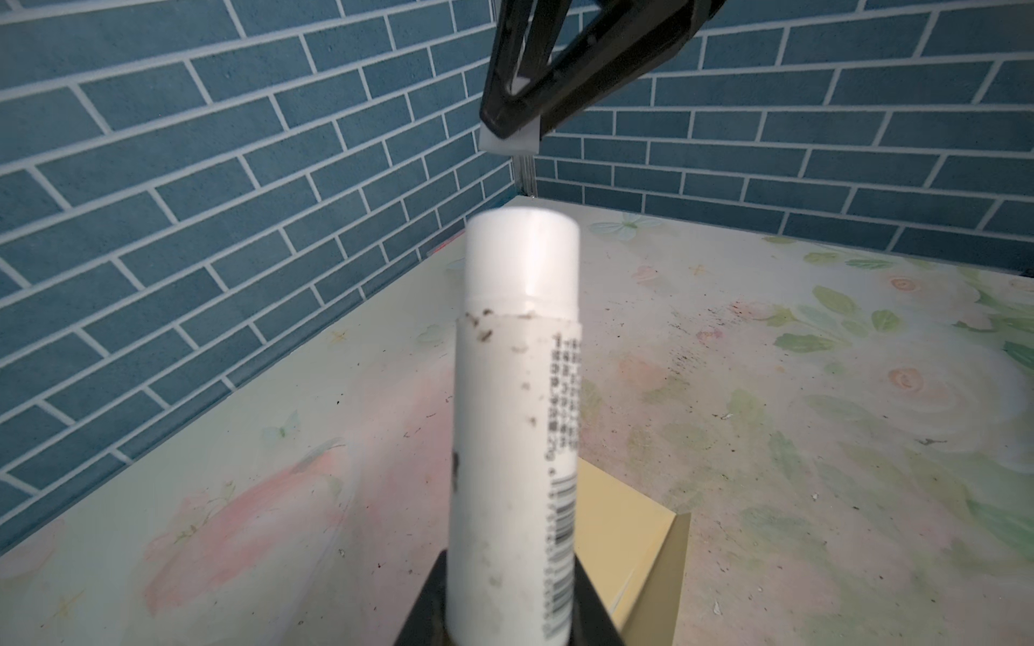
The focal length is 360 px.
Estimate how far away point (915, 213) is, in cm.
46.1
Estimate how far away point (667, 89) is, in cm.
54.5
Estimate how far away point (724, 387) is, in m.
0.348
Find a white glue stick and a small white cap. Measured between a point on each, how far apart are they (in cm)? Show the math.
White glue stick: at (518, 330), depth ≈ 6.3 cm
Small white cap: at (522, 243), depth ≈ 6.5 cm
Gap across the image ≈ 1.5 cm
Depth gap = 6.5 - 6.3 = 0.2 cm
Distance = sqrt(gap across the image^2 + depth gap^2) = sqrt(1.5^2 + 0.2^2) = 1.5 cm
